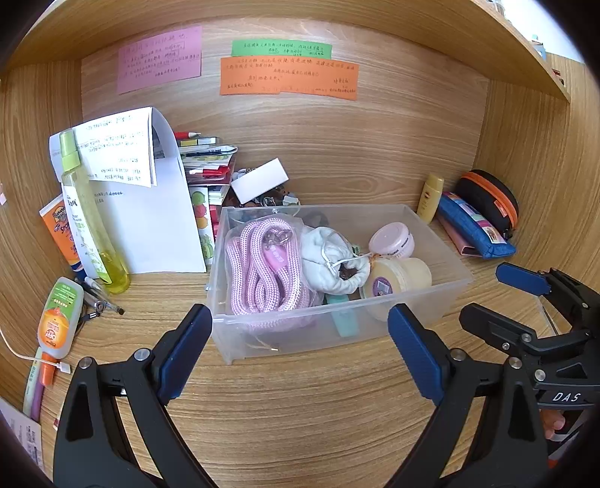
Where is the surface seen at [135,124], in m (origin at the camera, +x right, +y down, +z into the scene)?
(-0.133, -0.095, 0.132)

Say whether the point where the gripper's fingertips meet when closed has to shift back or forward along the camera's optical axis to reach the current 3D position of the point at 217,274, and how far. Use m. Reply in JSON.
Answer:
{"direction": "forward", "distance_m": 0.050}

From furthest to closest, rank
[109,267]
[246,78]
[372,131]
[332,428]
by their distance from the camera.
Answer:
[372,131]
[246,78]
[109,267]
[332,428]

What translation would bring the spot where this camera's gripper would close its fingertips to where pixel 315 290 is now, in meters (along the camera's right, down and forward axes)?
(0.014, 0.009, 0.081)

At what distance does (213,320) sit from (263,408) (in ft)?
0.303

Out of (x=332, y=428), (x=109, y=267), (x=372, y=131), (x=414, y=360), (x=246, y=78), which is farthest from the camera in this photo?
(x=372, y=131)

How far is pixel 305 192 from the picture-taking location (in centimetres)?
38.8

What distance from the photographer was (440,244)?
0.795ft

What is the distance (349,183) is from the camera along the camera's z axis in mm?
393

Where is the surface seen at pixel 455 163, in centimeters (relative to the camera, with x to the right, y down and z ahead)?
(33.7, -17.3, 39.6)

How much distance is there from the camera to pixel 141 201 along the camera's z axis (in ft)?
0.712

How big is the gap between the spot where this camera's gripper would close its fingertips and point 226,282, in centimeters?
9.7

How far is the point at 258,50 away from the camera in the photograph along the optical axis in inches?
9.39

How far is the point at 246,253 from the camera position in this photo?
216mm

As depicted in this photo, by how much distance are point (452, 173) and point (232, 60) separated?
0.475 meters

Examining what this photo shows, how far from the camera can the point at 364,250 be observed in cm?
34.0

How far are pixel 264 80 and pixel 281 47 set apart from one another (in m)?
0.060

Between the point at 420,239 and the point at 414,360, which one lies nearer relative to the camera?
the point at 414,360

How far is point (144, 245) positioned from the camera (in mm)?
250

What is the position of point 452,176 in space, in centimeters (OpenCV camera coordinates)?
(33.6, -14.8, 41.4)

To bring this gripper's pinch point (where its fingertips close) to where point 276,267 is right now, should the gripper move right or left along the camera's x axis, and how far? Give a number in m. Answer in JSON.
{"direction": "left", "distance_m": 0.022}

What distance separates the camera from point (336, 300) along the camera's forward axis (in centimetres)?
23.1

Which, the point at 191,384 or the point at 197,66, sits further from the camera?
the point at 197,66

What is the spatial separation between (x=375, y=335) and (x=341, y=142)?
0.958 feet

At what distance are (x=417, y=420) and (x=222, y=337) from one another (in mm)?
187

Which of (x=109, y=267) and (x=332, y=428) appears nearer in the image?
(x=332, y=428)

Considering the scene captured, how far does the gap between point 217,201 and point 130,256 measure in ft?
0.495
